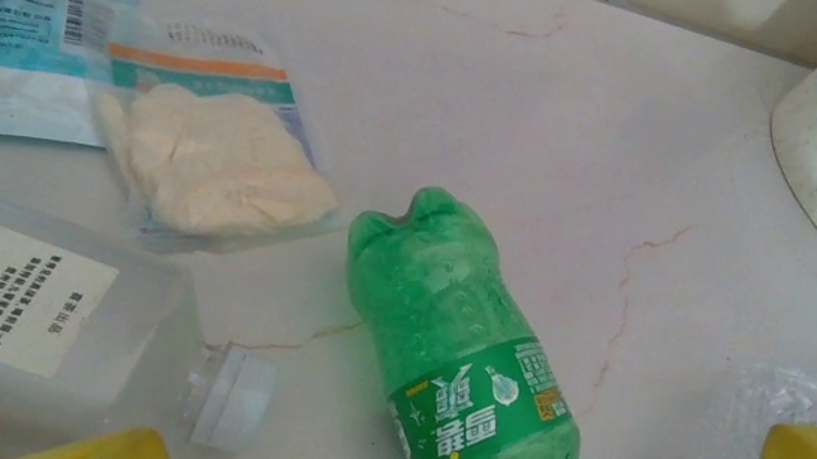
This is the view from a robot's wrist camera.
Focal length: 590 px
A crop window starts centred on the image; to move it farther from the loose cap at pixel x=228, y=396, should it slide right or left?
Right.
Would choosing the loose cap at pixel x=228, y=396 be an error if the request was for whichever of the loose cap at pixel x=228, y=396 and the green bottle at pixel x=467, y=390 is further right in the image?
Yes.
